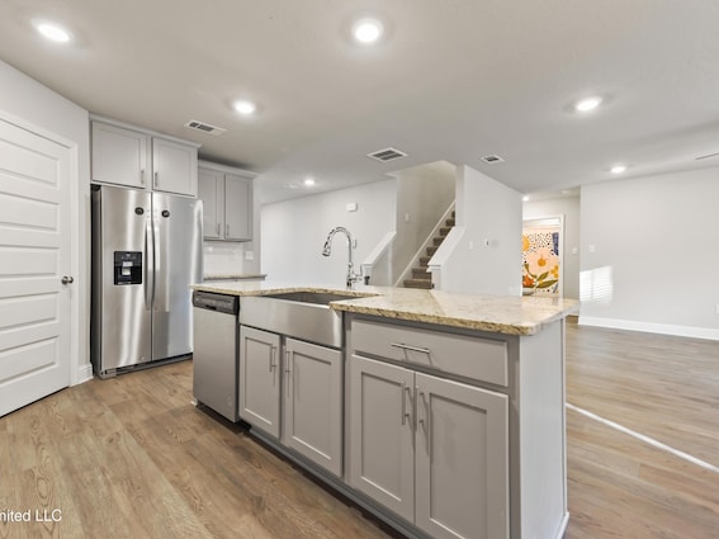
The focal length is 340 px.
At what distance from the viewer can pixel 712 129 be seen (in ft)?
10.9

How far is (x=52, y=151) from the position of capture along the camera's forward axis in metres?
2.61

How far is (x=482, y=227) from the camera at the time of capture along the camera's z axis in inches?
197

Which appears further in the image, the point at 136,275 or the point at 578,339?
the point at 578,339

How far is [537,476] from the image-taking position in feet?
3.69

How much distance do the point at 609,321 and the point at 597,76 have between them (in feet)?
15.1

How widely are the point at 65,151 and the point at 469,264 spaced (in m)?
4.48

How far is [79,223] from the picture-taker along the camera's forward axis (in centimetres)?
283

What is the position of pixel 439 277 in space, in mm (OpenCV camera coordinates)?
(962, 92, 4096)

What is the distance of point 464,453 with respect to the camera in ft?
3.66

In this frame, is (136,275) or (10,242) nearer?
(10,242)

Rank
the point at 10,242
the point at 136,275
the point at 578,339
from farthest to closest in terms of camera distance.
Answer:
the point at 578,339 → the point at 136,275 → the point at 10,242

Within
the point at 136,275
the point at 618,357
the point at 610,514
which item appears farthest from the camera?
the point at 618,357

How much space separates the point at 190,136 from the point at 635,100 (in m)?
4.00

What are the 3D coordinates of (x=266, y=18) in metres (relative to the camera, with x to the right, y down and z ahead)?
(-0.50, -1.34, 1.81)

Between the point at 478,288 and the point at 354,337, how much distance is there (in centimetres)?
401

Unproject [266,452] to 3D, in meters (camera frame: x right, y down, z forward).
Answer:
(-0.52, 1.03, 1.91)

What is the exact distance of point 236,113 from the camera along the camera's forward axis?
9.69 feet

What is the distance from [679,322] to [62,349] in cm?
746

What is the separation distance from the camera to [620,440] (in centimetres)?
205

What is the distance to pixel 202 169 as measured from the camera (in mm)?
4173

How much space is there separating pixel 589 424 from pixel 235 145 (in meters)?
4.04

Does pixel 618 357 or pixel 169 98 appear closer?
pixel 169 98
